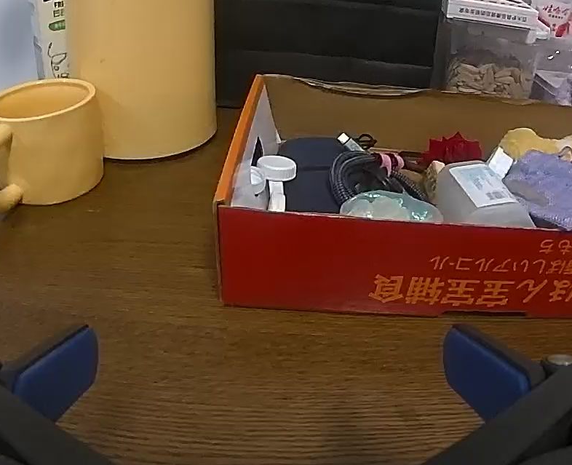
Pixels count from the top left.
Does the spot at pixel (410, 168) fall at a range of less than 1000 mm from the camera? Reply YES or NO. YES.
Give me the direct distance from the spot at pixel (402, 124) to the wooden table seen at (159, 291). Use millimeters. 276 mm.
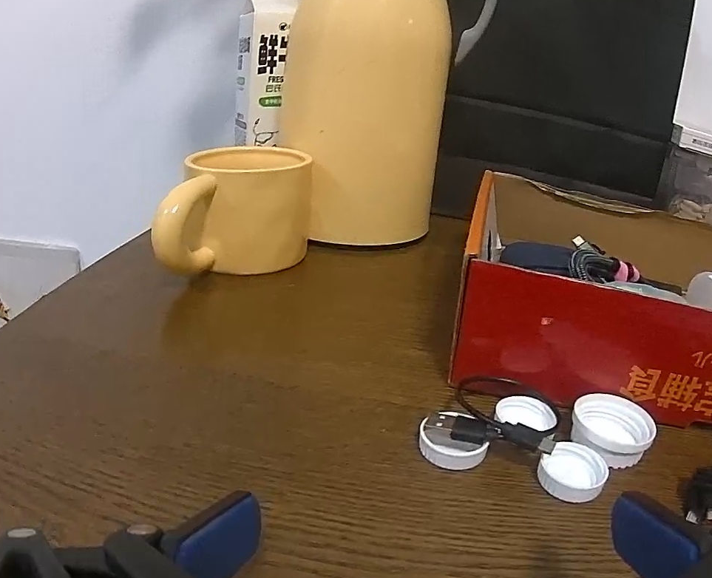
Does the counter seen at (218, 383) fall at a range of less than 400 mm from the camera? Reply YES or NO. YES.
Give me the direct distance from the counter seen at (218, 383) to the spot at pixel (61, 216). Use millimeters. 736 mm.
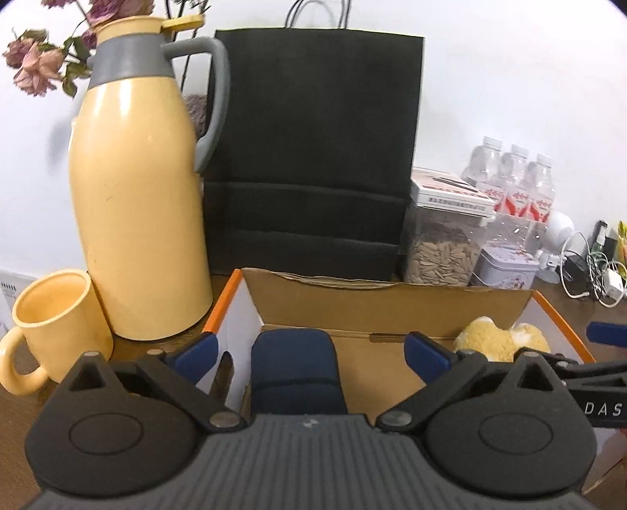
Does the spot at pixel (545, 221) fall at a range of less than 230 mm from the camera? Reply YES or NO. NO.
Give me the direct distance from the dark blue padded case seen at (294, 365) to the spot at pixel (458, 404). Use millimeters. 173 mm.
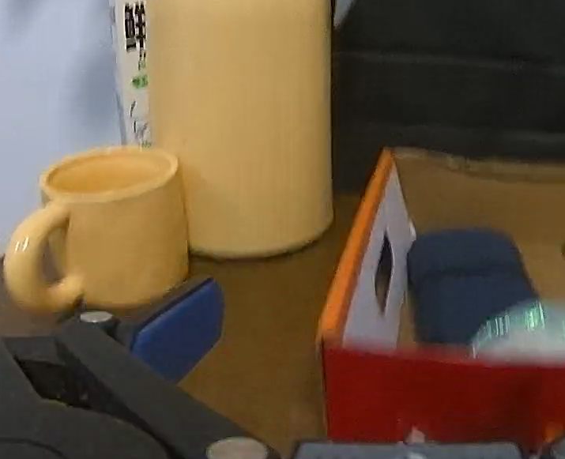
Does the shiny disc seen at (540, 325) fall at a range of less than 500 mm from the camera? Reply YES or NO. YES.
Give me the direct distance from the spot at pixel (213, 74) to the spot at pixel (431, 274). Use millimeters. 187 mm.
